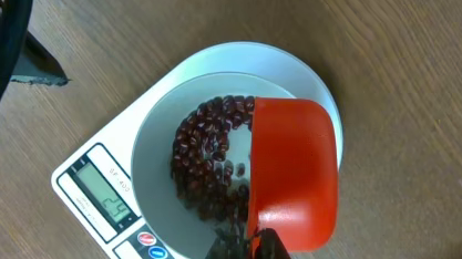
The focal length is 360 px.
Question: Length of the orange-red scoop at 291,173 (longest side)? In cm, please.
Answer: 5.2 cm

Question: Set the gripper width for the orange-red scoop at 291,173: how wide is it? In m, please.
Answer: 0.029 m

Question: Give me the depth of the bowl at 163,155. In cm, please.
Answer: 25.0 cm

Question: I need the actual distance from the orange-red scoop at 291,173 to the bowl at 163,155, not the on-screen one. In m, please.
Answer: 0.155 m

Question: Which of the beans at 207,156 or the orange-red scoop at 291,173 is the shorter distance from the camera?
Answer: the orange-red scoop

